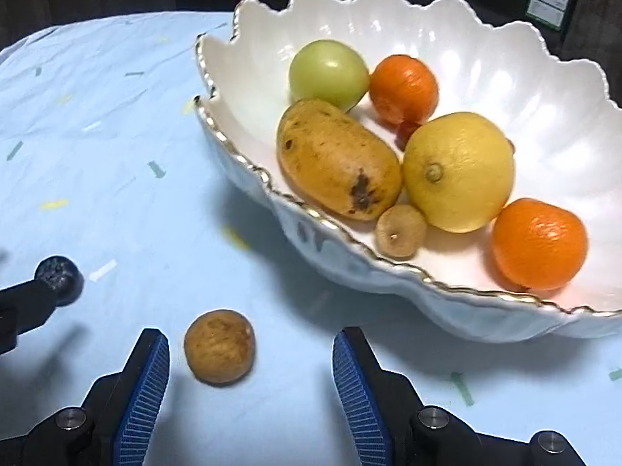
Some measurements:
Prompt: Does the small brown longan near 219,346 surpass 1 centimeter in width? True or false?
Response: True.

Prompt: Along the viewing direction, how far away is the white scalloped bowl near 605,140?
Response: 19.7 centimeters.

